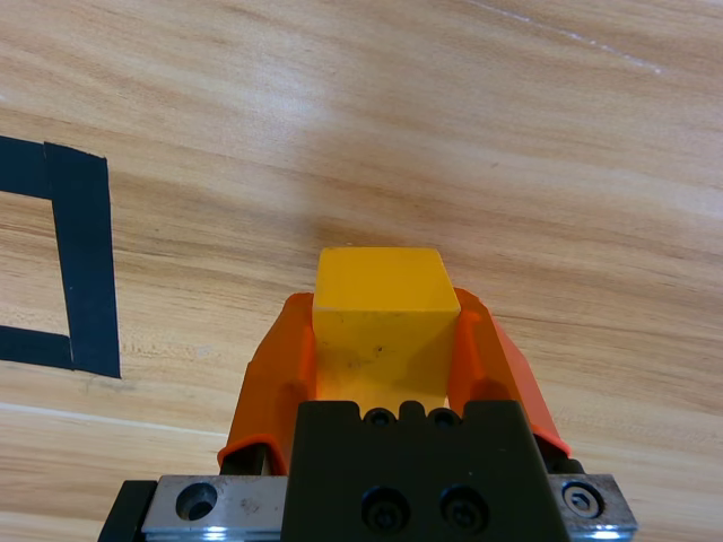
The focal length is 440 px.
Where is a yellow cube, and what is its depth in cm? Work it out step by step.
Pixel: (385, 302)
Edge pixels: (314, 330), (454, 330)
Size in the image = 454 - 314 = 140 px
True size ~ 3.9 cm
Distance from the camera = focal length * true size / size in the image = 440 * 3.9 / 140 = 12.3 cm
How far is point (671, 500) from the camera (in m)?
0.254
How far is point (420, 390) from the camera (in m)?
0.136
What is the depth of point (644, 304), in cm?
18.1
